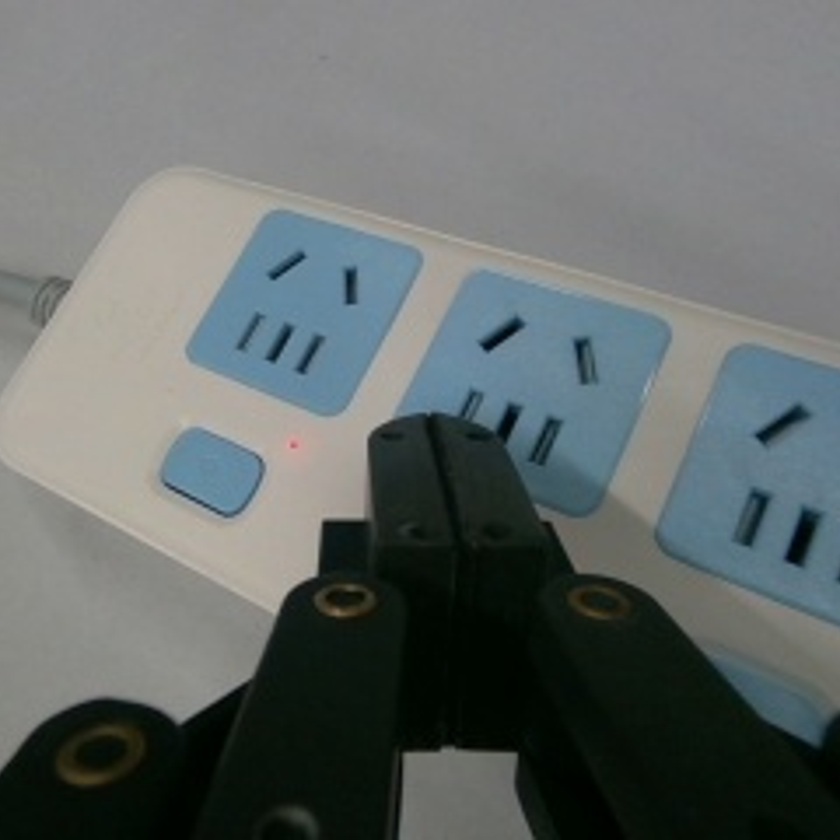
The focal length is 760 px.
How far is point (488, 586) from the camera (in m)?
0.07
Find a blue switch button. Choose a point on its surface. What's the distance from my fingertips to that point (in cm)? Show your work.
Where the fingertips would meet: at (409, 464), depth ≈ 11.2 cm
Blue switch button: at (211, 470), depth ≈ 12.7 cm
Ahead = object depth − fingertip depth = 12.7 − 11.2 = 1.5 cm
Right of the fingertips ≈ -3.2 cm
Down from the fingertips ≈ 0.2 cm
Distance = √(ahead² + right² + down²) = √(1.5² + (-3.2)² + 0.2²) = 3.5 cm
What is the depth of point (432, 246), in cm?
13.1
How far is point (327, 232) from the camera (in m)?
0.14
